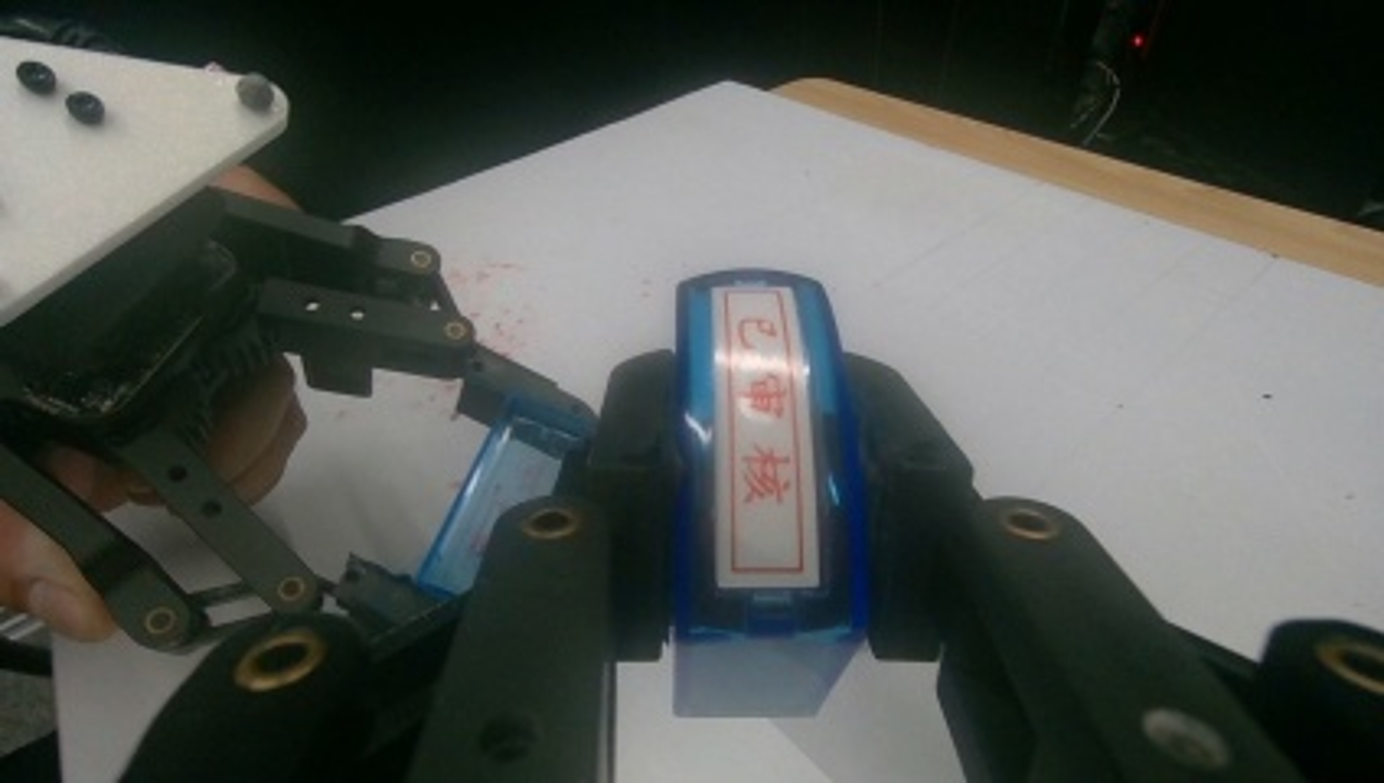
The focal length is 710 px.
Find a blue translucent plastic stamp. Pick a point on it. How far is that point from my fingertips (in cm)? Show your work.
Where the fingertips would meet: pixel (746, 432), depth: about 11.2 cm
Blue translucent plastic stamp: pixel (771, 575), depth: about 7.9 cm
Forward = object depth - fingertip depth = 7.9 - 11.2 = -3.3 cm
Right of the fingertips: about 0.0 cm
Down from the fingertips: about 1.4 cm
Distance = sqrt(forward^2 + right^2 + down^2) = sqrt((-3.3)^2 + 0.0^2 + 1.4^2) = 3.6 cm
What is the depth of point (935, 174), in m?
0.430
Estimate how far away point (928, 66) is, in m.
1.354
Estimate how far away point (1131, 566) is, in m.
0.220
